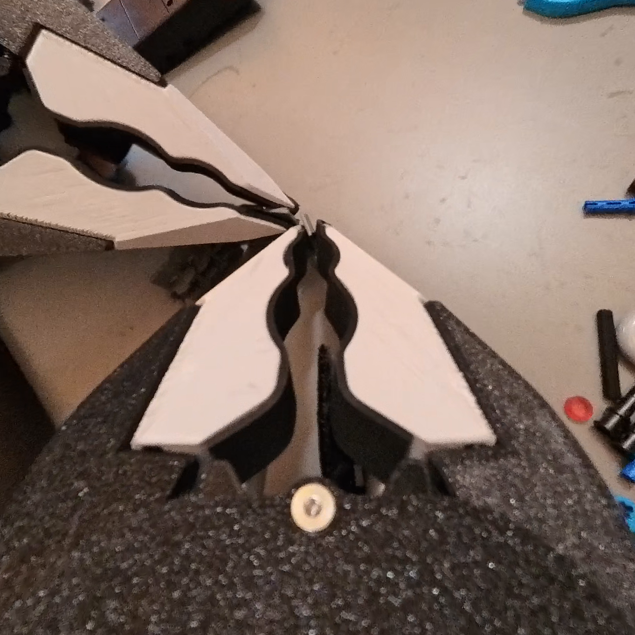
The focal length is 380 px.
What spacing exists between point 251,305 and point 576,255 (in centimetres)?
13.3

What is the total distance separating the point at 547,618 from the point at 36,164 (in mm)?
163

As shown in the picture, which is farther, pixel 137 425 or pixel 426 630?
pixel 137 425

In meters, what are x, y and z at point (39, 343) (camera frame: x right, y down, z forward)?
(-0.154, 0.012, 0.213)

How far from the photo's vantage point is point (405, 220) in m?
0.170

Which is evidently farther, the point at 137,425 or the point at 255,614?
the point at 137,425

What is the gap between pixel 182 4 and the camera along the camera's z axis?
0.204 meters

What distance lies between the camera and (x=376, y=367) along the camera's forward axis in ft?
0.260

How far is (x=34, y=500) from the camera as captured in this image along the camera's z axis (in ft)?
0.198

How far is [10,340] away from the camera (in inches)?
8.65

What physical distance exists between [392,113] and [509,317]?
11.8 cm

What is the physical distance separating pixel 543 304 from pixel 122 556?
0.152 meters

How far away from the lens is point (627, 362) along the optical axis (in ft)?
0.447

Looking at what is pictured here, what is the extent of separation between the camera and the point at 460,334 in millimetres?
87

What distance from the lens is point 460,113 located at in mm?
173

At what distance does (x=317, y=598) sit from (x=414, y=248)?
5.54 inches

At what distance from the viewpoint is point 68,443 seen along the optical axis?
0.220 feet

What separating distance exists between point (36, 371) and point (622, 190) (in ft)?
0.964

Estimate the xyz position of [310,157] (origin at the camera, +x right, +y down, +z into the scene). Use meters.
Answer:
(-0.004, -0.088, 0.191)

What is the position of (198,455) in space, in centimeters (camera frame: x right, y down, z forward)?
(-2.0, 2.2, 6.6)
